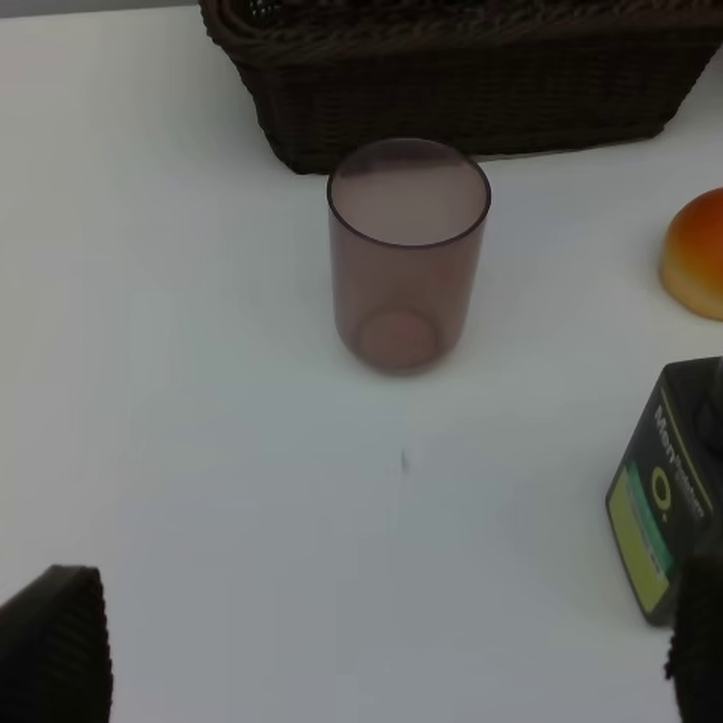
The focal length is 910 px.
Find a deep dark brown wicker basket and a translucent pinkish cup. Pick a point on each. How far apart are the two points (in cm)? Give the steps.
Deep dark brown wicker basket: at (478, 91), depth ≈ 47.9 cm
Translucent pinkish cup: at (410, 249), depth ≈ 35.3 cm
Gap in the image plane ≈ 10.7 cm
Depth gap = 47.9 − 35.3 = 12.6 cm
Straight-line distance = √(gap in the image plane² + depth gap²) = √(10.7² + 12.6²) = 16.5 cm
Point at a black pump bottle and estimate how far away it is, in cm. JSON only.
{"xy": [719, 482], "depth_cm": 28.2}
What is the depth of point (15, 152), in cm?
52.6
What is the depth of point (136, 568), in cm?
36.9
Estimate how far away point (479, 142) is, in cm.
51.3
